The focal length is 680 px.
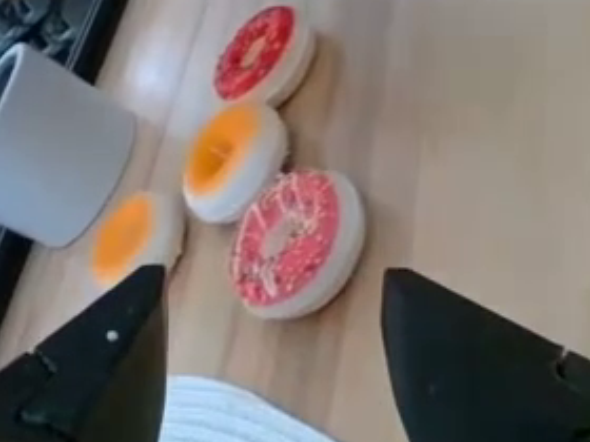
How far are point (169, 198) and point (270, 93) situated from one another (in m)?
0.061

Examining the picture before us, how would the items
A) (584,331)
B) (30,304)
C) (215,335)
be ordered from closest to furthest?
(584,331), (215,335), (30,304)

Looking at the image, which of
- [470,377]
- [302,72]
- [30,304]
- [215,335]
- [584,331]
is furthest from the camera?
[30,304]

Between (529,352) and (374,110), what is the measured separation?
15.9 cm

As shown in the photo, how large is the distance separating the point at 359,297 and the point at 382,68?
8.5 cm

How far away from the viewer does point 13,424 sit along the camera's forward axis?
0.059m

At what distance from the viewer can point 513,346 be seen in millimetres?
80

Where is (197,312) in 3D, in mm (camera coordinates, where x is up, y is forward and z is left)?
(-33, 250, 36)

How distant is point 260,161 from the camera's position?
239 millimetres

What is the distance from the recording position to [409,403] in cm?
9.7

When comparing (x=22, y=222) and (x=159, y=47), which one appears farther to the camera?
(x=159, y=47)

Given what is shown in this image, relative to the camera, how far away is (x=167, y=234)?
268 millimetres

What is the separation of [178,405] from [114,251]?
0.256 feet

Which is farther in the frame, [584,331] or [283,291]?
[283,291]

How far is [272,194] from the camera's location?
21.9cm

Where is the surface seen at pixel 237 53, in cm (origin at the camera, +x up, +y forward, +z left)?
(7.1, 28.7, 2.5)

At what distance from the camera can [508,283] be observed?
16.6cm

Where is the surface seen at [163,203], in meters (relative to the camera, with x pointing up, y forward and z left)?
(0.007, 0.276, 0.054)

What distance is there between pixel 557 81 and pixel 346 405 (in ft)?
0.327

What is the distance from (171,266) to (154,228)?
0.017 m

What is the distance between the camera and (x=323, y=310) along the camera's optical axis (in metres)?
0.204

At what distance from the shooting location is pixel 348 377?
186 mm

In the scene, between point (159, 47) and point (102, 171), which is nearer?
point (102, 171)
